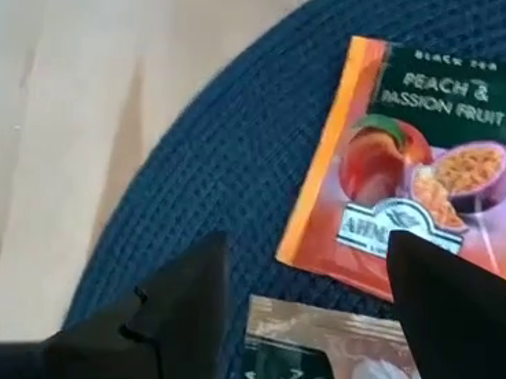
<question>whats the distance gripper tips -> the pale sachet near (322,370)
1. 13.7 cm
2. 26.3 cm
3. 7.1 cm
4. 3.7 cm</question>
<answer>4.</answer>
